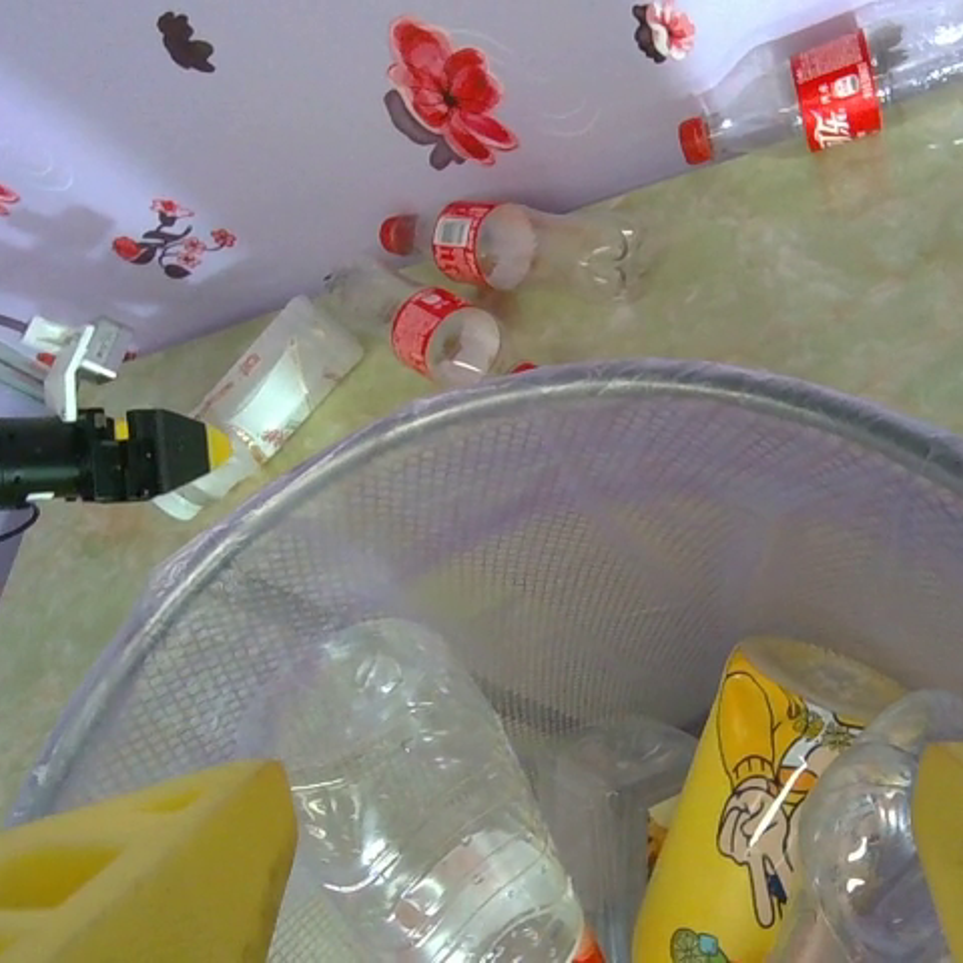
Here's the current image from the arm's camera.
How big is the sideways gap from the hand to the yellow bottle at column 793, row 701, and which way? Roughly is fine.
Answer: 6 centimetres to the right.
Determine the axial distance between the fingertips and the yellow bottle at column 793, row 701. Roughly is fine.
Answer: About 12 centimetres.
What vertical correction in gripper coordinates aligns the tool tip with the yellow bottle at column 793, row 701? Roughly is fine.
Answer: 9 centimetres down.
